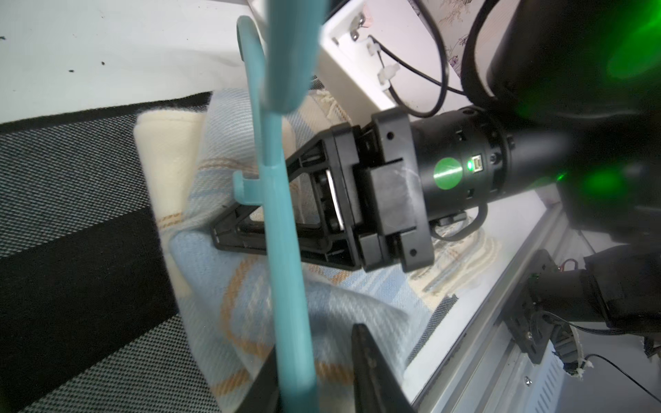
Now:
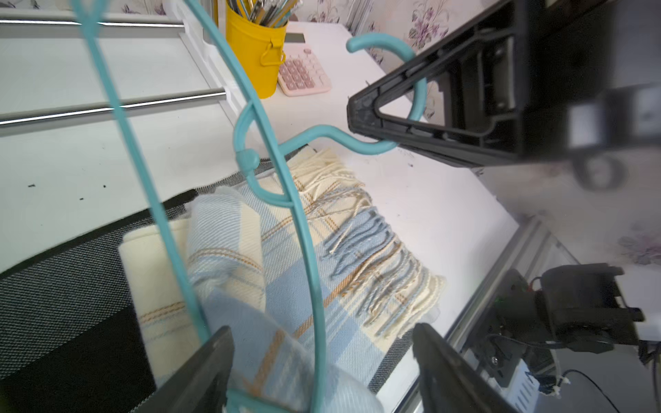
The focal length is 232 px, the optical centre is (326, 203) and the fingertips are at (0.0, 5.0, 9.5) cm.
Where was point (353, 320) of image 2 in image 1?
[400, 270]
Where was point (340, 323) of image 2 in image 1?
[387, 271]
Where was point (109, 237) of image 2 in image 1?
[109, 123]
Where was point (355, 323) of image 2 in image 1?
[402, 274]
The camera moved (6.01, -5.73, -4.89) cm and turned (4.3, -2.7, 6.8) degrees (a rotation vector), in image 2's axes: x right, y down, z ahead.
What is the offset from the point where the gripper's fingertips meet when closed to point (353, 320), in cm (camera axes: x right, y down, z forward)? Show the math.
In image 1: (400, 270)
Lens distortion: small
Corrected for the turn = (400, 270) rotated by (-4.3, 2.7, -6.8) degrees = (423, 280)
Shift in x = 423 - 353 = 70 px
Pixels from centre = 423 - 326 = 97 px
Depth = (focal length * move right - pixels from centre * move ahead) / shift = (232 * 6.01 - 97 * (-4.89)) / 70 = (1394.32 - (-474.33)) / 70 = 1868.65 / 70 = 26.7 cm
Right of the camera ≈ 3.1 cm
Down from the camera ≈ 12.6 cm
Offset = (right, down, depth) - fingertips = (3.1, 12.6, 26.7) - (0.0, 5.0, 9.5) = (3.1, 7.6, 17.2) cm
Would closing now pinch that exact spot? no
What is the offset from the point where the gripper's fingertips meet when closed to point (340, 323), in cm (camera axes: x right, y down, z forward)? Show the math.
In image 1: (387, 271)
Lens distortion: small
Corrected for the turn = (387, 271) rotated by (-4.3, 2.7, -6.8) degrees = (410, 283)
Shift in x = 410 - 340 = 70 px
Pixels from centre = 410 - 326 = 84 px
Depth = (focal length * move right - pixels from centre * move ahead) / shift = (232 * 6.01 - 84 * (-4.89)) / 70 = (1394.32 - (-410.76)) / 70 = 1805.08 / 70 = 25.8 cm
Right of the camera ≈ 1.6 cm
Down from the camera ≈ 12.4 cm
Offset = (right, down, depth) - fingertips = (1.6, 12.4, 25.8) - (0.0, 5.0, 9.5) = (1.6, 7.4, 16.3) cm
Would closing now pinch that exact spot? no
